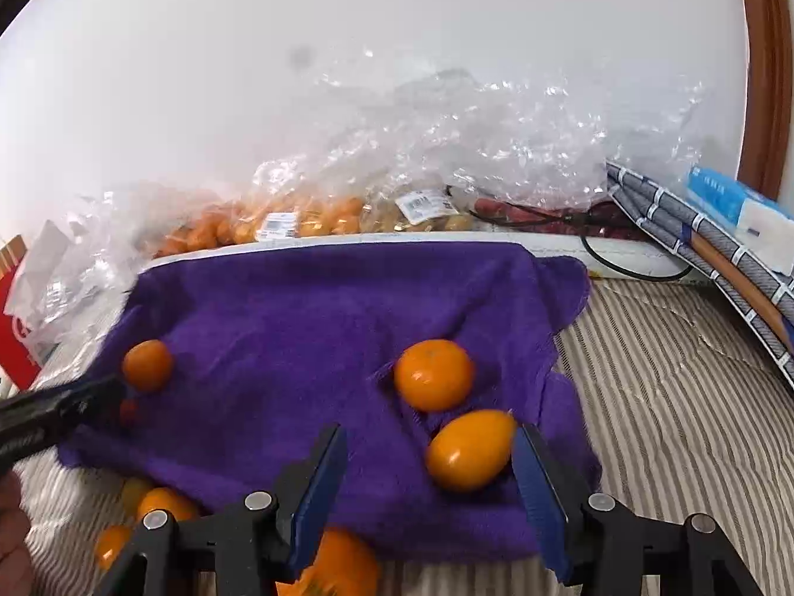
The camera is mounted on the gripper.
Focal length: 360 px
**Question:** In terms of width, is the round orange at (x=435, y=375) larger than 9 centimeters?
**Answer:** no

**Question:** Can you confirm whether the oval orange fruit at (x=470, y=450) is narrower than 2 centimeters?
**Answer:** no

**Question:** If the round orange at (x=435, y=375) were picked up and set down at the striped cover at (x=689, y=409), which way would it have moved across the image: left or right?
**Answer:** right

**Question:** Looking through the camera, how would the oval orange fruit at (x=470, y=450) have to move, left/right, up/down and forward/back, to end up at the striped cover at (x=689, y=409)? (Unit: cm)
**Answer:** right: 14.5, up: 0.2, forward: 3.7

